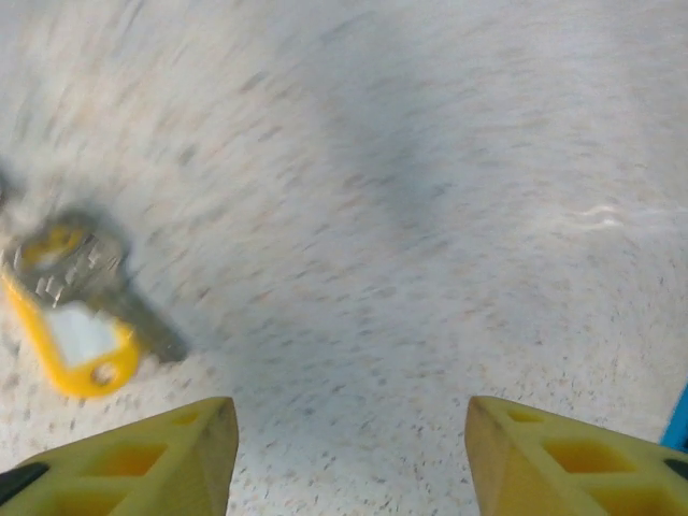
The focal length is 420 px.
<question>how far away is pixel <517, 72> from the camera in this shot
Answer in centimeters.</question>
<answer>19.7 cm</answer>
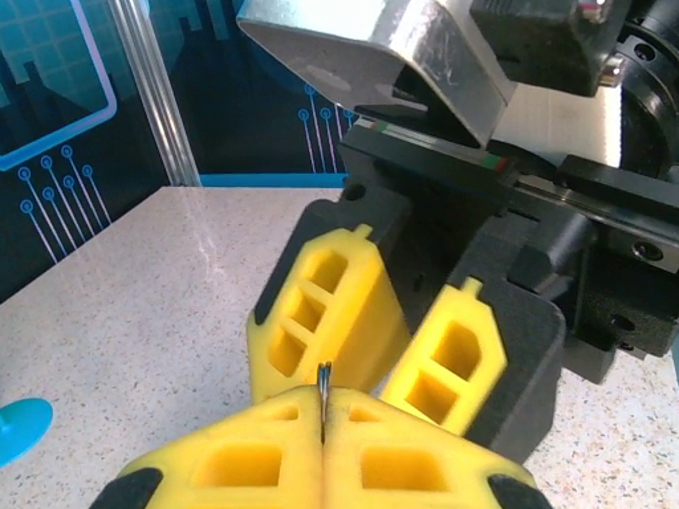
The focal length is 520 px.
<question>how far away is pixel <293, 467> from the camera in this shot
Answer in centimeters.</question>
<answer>6.7 cm</answer>
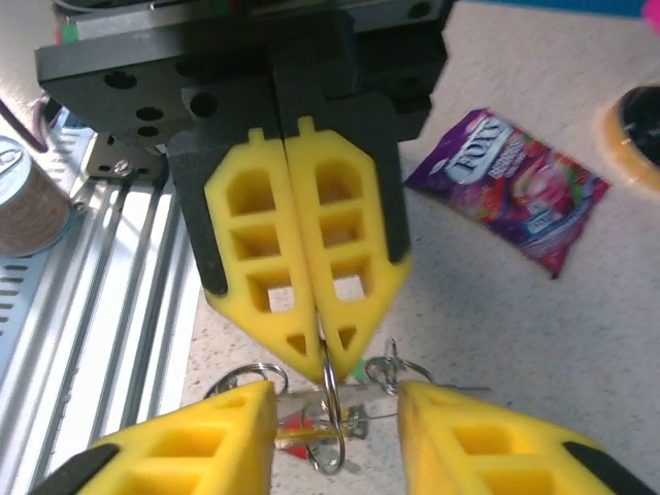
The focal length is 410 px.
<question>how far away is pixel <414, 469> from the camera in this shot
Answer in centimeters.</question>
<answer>7.9 cm</answer>
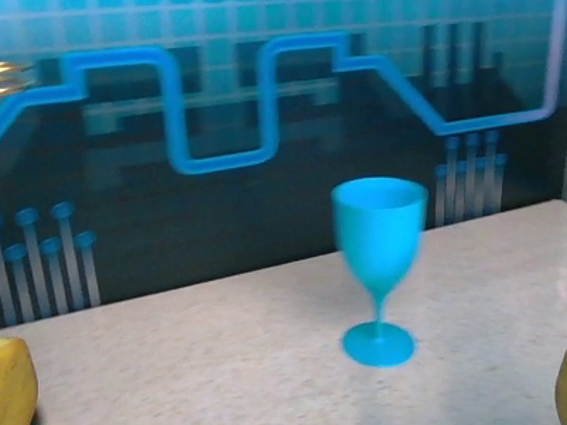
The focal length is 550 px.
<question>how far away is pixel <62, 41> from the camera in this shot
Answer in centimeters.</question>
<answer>55.9 cm</answer>
